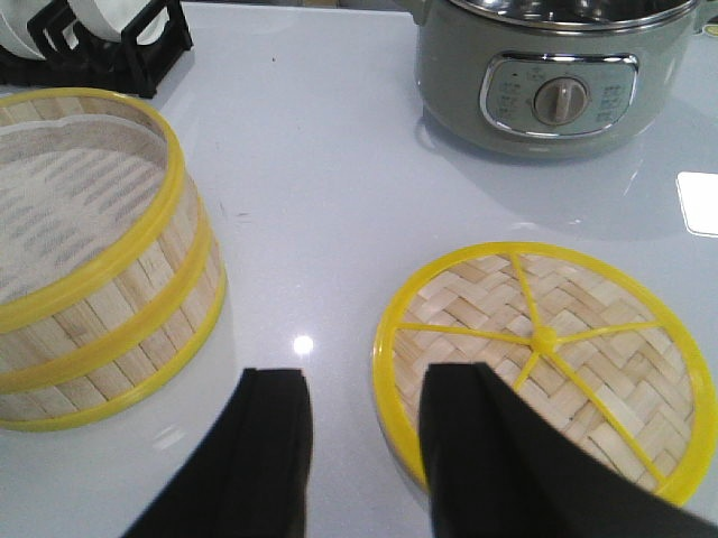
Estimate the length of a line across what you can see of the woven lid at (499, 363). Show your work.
Physical span ~ 21.6 cm
Edges: (374, 354), (709, 380)
Apparent span = sqrt((709 - 374)**2 + (380 - 354)**2) = 336 px
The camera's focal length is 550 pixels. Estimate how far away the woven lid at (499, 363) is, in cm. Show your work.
Depth = focal length * physical span / apparent span = 550 * 21.6 / 336 = 35.4 cm
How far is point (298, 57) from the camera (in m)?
0.676
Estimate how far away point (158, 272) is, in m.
0.345
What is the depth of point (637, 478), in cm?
31.8
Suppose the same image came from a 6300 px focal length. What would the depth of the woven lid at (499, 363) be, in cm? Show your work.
Depth = focal length * physical span / apparent span = 6300 * 21.6 / 336 = 405.0 cm
